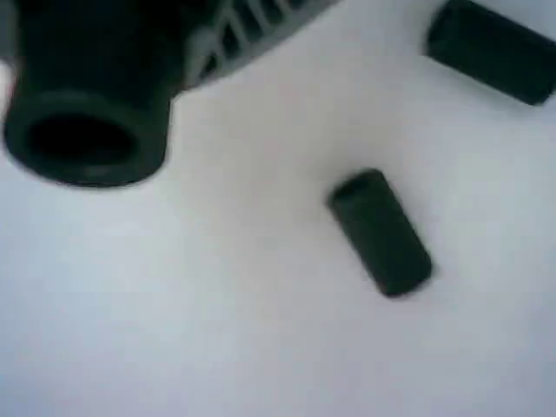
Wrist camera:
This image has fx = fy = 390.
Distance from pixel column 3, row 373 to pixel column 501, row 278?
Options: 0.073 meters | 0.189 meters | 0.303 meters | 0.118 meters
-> 0.303 meters
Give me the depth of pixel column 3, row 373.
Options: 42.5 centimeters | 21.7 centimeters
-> 21.7 centimeters
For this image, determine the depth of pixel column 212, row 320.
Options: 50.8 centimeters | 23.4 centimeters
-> 23.4 centimeters
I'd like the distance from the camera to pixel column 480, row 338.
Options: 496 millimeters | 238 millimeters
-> 238 millimeters
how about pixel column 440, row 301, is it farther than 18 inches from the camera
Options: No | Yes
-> No
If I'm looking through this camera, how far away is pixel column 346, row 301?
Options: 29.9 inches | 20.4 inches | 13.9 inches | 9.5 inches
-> 9.5 inches
